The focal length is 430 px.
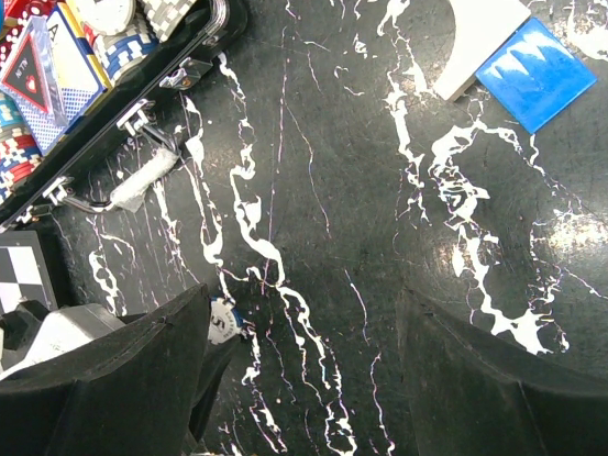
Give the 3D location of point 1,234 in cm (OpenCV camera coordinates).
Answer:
(-28.0, 0.6, 39.5)

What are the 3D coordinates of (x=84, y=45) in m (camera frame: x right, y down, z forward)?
(-0.146, -0.121, 0.286)

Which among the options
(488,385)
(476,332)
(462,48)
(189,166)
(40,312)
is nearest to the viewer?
(488,385)

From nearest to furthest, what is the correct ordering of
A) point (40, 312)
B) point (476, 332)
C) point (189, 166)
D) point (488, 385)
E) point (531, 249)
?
point (488, 385)
point (476, 332)
point (40, 312)
point (531, 249)
point (189, 166)

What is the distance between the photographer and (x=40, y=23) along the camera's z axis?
0.953 ft

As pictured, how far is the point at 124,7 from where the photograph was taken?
0.807 ft

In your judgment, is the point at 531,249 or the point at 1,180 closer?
the point at 531,249

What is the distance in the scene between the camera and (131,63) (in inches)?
10.18

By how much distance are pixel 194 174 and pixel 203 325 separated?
0.195 meters

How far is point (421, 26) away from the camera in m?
0.230

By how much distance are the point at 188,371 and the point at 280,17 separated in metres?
0.219

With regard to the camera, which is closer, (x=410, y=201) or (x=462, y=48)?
(x=462, y=48)

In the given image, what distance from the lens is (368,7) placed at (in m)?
0.239

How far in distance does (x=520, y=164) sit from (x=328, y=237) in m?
0.120

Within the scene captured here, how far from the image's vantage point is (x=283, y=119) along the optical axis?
27.5 centimetres

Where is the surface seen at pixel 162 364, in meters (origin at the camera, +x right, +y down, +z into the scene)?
(-0.033, 0.032, 0.099)

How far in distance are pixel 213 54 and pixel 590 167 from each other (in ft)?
0.720

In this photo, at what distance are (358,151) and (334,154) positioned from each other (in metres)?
0.016

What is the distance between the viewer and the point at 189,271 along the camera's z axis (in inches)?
13.32

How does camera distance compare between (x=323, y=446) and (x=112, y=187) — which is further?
(x=112, y=187)

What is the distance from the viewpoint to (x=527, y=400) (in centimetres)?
6.0

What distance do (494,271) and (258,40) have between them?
19.8cm

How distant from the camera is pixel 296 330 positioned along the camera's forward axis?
30.9 centimetres
